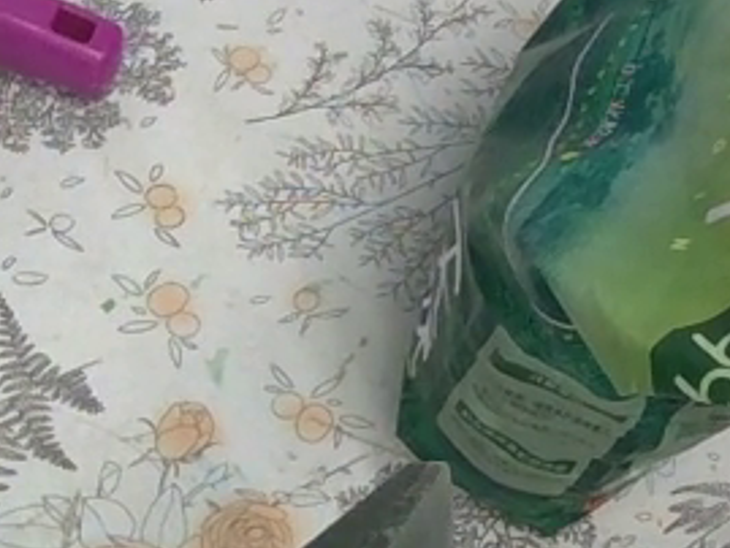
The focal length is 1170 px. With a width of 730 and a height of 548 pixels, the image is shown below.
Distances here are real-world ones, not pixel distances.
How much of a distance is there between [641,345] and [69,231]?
0.232m

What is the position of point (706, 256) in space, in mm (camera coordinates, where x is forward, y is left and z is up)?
(224, -68, 4)

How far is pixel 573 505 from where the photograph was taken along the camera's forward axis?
0.350m

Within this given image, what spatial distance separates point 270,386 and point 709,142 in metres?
0.181

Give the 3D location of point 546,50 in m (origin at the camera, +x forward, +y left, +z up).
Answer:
(0.341, -0.054, 0.065)

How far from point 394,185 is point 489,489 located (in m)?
0.118

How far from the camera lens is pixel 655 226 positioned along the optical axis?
0.240 metres

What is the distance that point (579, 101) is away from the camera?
29.7 cm

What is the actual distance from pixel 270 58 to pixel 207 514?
164 millimetres

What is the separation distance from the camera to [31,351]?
382 mm

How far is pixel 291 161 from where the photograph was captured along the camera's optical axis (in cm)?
41.7

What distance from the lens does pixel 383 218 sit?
0.412 m

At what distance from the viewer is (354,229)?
0.409 meters

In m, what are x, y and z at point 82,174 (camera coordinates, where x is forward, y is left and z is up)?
(0.408, 0.088, 0.031)

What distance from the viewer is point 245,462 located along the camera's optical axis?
372 millimetres

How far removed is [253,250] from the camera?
40.2cm
